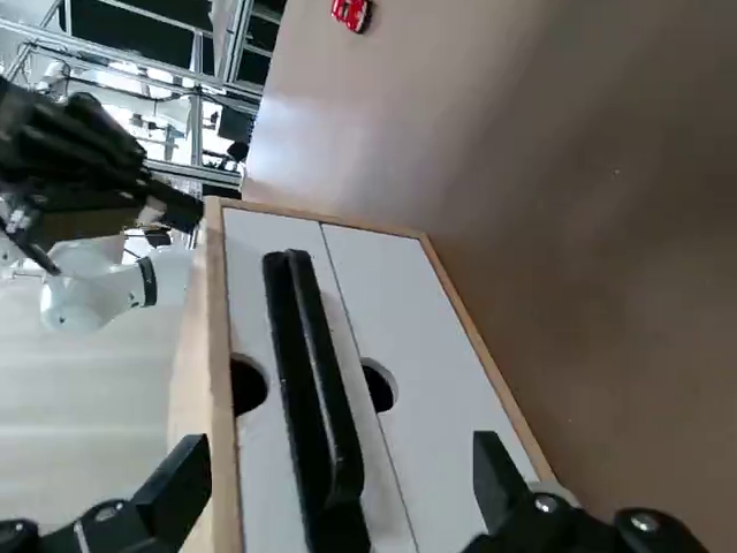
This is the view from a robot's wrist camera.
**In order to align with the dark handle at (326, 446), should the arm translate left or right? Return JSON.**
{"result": "left"}

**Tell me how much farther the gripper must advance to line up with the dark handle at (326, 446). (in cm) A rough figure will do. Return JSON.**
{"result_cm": 5}

